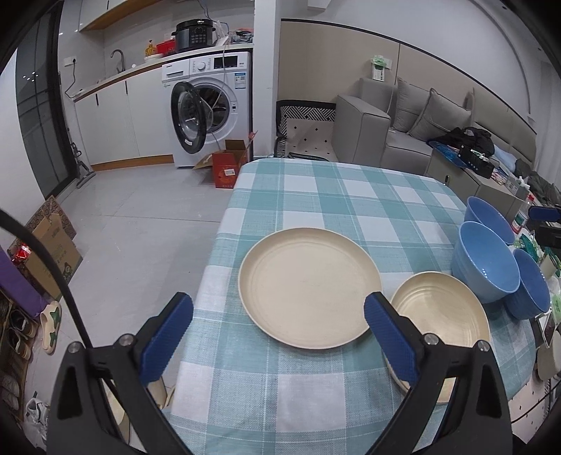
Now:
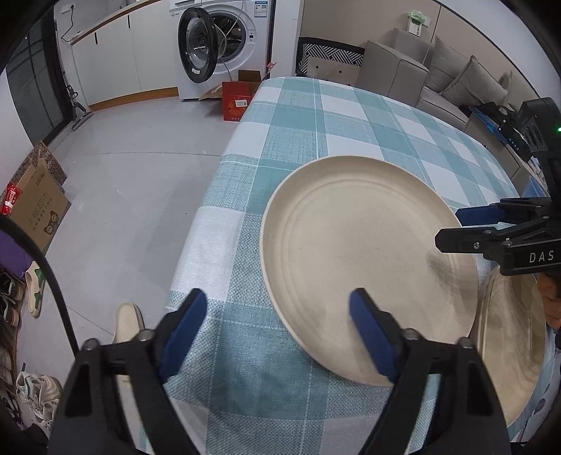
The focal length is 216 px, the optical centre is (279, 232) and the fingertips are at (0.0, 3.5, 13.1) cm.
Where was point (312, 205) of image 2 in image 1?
[270, 261]
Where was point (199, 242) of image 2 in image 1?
[208, 284]
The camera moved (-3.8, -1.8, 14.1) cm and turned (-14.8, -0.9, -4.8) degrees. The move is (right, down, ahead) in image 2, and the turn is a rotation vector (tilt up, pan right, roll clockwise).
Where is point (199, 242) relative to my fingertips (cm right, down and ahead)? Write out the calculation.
Same point in image 1: (208, 284)
Lens distortion: too large to triangulate
Estimated depth: about 15.8 cm
Right of the camera: about -6.1 cm
Down from the camera: about 0.7 cm
Offset = (right, down, depth) - fingertips = (-6.1, 0.7, 15.8) - (0.0, 3.5, 13.1) = (-6.1, -2.8, 2.7) cm
Between the fingers? no
